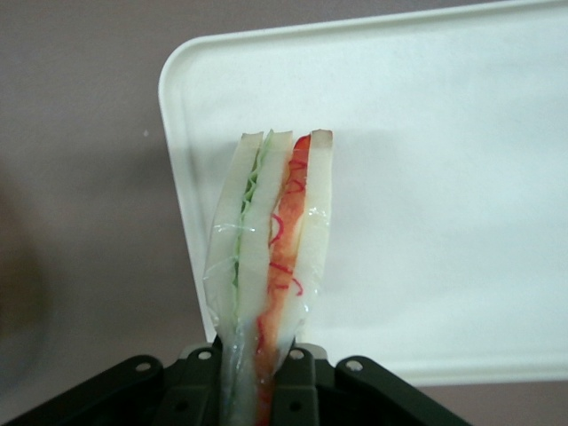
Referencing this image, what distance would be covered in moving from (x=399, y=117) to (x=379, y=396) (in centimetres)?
17.9

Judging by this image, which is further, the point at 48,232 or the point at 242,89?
the point at 48,232

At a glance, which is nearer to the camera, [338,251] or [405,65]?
[405,65]

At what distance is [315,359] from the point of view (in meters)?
0.124

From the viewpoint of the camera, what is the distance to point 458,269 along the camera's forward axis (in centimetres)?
25.6

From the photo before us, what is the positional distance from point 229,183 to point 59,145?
0.169 m

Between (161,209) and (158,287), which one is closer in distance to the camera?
(161,209)

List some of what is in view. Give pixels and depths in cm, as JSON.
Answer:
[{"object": "sandwich", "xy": [271, 257], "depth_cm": 12.5}]

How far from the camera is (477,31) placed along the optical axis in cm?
20.7

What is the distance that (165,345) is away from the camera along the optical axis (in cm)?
29.3

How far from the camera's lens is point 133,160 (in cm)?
24.4

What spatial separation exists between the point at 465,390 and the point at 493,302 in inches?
3.42

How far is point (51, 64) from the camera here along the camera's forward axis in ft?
0.743

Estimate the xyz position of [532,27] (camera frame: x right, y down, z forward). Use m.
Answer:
(0.148, -0.114, 0.206)

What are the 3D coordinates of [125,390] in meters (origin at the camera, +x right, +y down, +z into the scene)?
(-0.046, 0.050, 0.099)

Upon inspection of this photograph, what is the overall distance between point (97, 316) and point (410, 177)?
27.3cm

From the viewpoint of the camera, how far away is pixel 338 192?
9.50 inches

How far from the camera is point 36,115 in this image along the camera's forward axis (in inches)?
9.35
